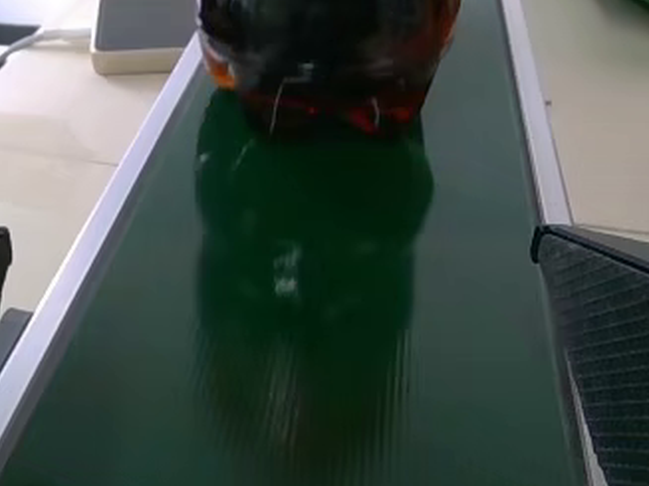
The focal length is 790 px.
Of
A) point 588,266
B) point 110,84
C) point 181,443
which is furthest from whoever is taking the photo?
point 110,84

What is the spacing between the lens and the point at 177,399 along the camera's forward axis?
0.124 m

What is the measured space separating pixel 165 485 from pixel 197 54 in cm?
13.6

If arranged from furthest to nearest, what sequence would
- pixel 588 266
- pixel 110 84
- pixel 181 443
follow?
pixel 110 84
pixel 181 443
pixel 588 266

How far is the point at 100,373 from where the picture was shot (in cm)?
12.6

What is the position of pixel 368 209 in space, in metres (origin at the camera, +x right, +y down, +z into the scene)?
(0.009, -0.007, 0.168)

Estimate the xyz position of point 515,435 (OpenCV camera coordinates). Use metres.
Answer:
(0.027, 0.028, 0.122)

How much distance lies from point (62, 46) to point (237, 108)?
237 millimetres

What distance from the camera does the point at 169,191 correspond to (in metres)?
0.167

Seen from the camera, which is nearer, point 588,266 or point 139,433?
point 588,266

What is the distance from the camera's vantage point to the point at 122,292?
142 mm

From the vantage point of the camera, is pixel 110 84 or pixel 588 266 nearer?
pixel 588 266

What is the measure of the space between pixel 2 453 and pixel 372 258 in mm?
75

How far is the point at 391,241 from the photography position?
15.9 centimetres

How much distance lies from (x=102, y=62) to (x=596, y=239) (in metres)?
0.315

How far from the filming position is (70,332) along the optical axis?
133 mm

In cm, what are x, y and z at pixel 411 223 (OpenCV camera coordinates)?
(1.7, -0.4, 16.5)

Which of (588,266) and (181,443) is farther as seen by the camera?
(181,443)

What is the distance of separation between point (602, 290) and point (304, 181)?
9.0 centimetres

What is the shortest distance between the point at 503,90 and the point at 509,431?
0.365 feet

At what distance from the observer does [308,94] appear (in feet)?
0.603

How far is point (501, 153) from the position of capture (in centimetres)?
18.6

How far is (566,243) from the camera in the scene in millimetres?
101
